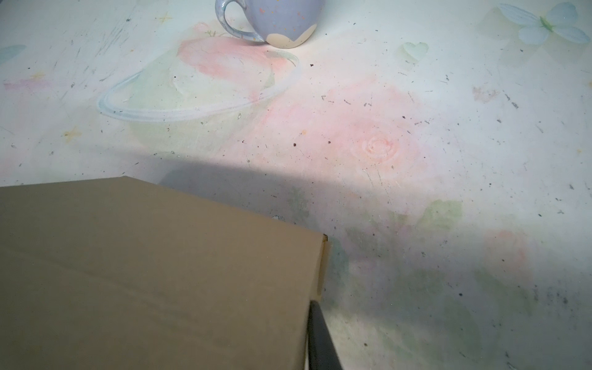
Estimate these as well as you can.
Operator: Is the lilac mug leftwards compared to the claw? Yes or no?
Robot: yes
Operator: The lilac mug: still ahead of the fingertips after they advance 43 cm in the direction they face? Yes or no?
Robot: no
